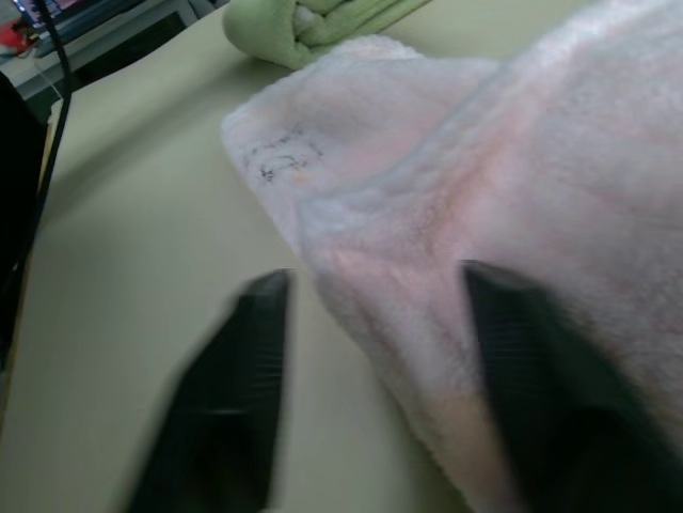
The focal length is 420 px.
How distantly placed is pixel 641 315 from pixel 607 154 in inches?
1.28

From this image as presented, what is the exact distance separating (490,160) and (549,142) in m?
0.01

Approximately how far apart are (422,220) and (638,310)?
48 mm

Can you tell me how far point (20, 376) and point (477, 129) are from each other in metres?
0.22

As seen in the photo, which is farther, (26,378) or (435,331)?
(26,378)

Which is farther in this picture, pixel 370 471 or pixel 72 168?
pixel 72 168

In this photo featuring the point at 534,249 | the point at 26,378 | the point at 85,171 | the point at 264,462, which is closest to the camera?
the point at 264,462

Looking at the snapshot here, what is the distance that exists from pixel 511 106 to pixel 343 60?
14.7 cm

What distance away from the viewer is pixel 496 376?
0.250 ft

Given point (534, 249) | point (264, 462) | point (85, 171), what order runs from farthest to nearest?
point (85, 171) > point (534, 249) > point (264, 462)

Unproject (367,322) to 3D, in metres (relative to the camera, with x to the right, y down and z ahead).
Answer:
(0.008, 0.016, 0.105)

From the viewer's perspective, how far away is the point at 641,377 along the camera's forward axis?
69 mm

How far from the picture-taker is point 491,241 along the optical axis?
96 millimetres

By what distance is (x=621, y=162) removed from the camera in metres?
0.08

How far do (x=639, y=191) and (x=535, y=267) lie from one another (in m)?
0.02

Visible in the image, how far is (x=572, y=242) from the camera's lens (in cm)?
8.6

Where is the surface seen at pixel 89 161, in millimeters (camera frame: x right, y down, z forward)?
(-198, -75, 334)

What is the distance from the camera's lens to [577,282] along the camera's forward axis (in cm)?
8.2

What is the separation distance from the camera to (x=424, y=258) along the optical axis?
0.335 feet

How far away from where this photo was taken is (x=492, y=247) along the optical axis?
9.6cm

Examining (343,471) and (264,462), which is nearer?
(264,462)

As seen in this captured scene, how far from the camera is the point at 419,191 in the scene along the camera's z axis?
10.5cm

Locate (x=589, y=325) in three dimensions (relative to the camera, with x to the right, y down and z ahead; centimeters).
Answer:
(4.7, 1.3, 7.7)
